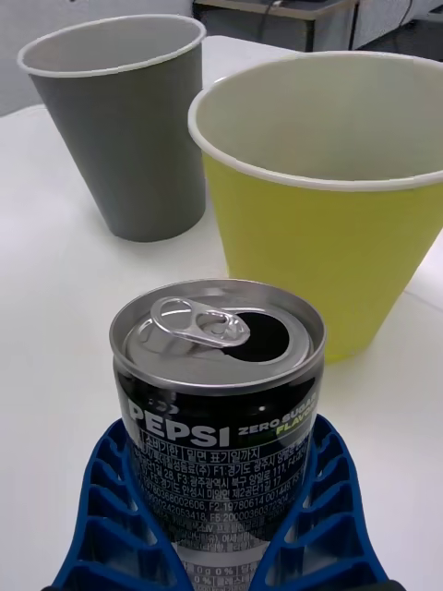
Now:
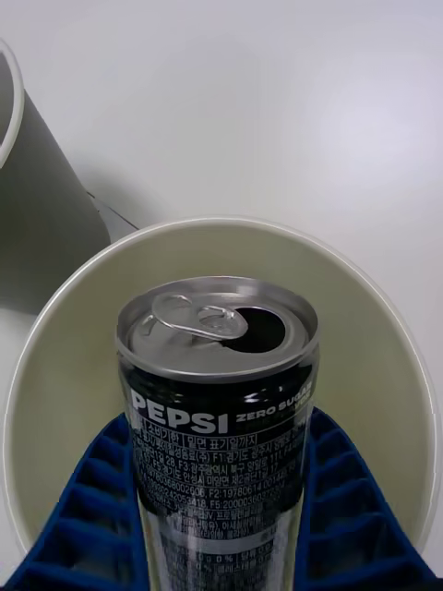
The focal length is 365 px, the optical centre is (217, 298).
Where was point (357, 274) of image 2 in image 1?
[428, 63]
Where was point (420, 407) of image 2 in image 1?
out of view
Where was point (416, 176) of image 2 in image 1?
out of view
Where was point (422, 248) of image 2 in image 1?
out of view
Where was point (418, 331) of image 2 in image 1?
out of view
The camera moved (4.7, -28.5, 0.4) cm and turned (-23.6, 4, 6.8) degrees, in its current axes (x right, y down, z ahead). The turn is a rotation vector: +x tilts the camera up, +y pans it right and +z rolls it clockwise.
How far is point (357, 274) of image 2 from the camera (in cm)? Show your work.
Match in image 1: (428, 63)
Lens distortion: small
With the camera's turn undone = (428, 63) rotated by (23.6, -4, -6.8) degrees = (440, -269)
Disparity in y = -269 - 274 = -543 px
Pixels from centre = -269 - 298 = -567 px
Depth = (focal length · move down - pixels from centre · move ahead) / disparity = (365 · (-28.5) - (-567) · 0.4) / (-543) = (-10402.5 - (-226.8)) / (-543) = -10175.7 / (-543) = 18.7 cm
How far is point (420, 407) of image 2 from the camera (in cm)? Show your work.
Match in image 1: out of view, so can't triangulate
Depth by eye ≈ 16.9 cm
